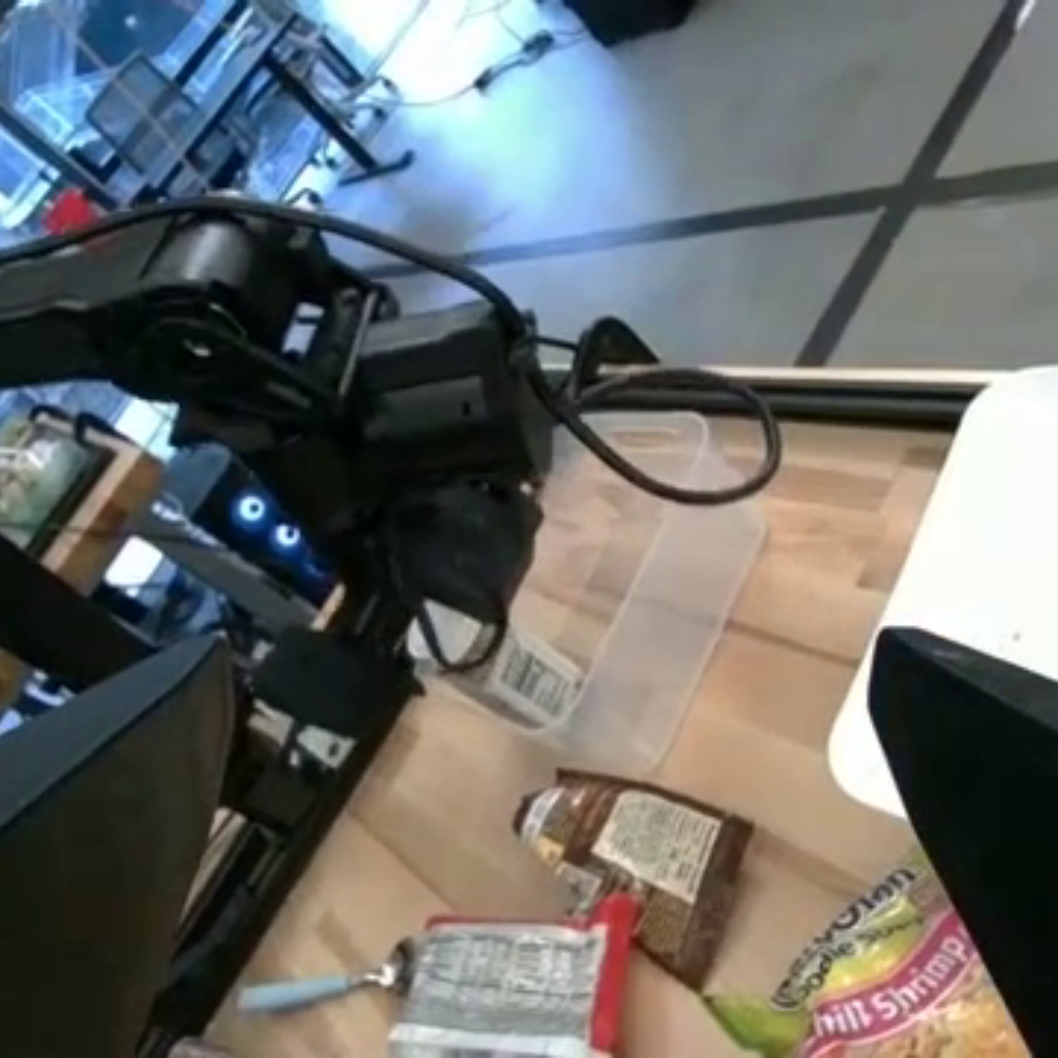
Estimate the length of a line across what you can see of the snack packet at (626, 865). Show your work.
Real size ~ 11.5 cm
Opposite edges: (516, 822), (729, 907)
Apparent size = sqrt((729 - 516)**2 + (907 - 822)**2) = 229 px
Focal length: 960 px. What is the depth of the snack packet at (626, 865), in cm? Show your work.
Depth = focal length * real size / apparent size = 960 * 11.5 / 229 = 48.2 cm
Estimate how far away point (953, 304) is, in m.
1.714
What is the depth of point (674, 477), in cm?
63.0
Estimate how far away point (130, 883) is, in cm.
8.2
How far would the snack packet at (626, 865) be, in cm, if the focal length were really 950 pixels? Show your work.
Depth = focal length * real size / apparent size = 950 * 11.5 / 229 = 47.7 cm
